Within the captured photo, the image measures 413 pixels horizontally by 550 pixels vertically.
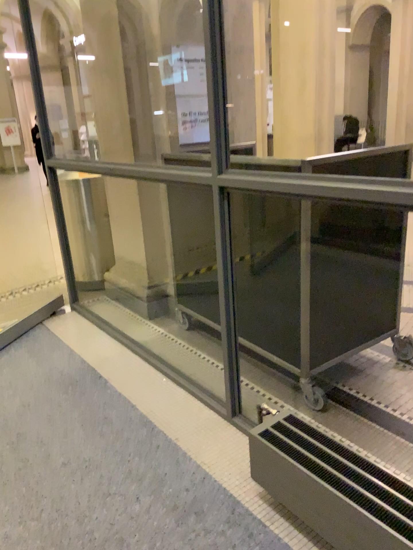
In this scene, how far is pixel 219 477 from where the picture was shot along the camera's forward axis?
1801 millimetres

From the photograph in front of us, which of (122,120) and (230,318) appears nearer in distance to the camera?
(230,318)

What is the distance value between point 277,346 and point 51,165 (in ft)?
6.94

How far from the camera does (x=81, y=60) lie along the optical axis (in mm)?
3037

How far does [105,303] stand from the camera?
12.1 ft

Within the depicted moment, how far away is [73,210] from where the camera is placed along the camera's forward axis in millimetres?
3834

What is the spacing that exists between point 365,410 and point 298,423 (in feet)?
2.21

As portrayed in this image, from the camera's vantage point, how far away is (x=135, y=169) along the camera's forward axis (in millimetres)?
2846

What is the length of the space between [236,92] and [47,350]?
2429 millimetres

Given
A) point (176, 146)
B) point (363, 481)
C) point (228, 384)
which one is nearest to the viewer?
point (363, 481)

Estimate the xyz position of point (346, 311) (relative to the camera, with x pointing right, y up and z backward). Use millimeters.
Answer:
(716, -217, -2320)

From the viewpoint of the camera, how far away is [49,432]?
215 cm

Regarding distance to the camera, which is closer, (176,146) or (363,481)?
(363,481)

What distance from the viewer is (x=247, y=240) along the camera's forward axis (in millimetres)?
2348

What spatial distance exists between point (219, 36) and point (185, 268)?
1.53 meters

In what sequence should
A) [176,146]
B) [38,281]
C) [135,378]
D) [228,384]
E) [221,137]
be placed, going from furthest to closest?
1. [38,281]
2. [176,146]
3. [135,378]
4. [228,384]
5. [221,137]

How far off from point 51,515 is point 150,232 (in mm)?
2053

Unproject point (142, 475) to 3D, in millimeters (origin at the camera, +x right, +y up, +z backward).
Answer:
(-258, -836, -1850)

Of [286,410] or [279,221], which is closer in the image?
[286,410]

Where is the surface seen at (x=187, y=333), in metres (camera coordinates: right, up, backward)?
(-0.12, -0.43, -3.05)

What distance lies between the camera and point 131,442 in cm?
204

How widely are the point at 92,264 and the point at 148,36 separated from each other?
1.87 meters

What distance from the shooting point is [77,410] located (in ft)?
7.50
